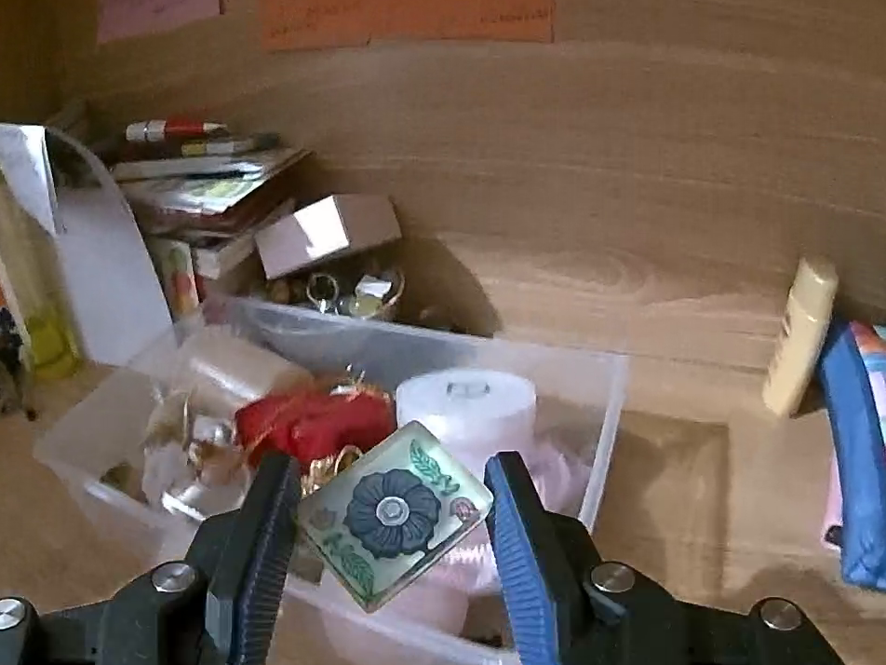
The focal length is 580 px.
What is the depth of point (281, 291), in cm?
36.8
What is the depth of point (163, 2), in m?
0.378
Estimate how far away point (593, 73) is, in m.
0.296
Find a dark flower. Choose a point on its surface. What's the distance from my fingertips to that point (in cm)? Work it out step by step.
Where the fingertips would meet: at (392, 486), depth ≈ 12.9 cm
Dark flower: at (388, 513), depth ≈ 11.2 cm
Ahead = object depth - fingertip depth = 11.2 - 12.9 = -1.7 cm
Right of the fingertips ≈ -0.1 cm
Down from the fingertips ≈ 0.1 cm
Total distance = √(ahead² + right² + down²) = √((-1.7)² + (-0.1)² + 0.1²) = 1.7 cm
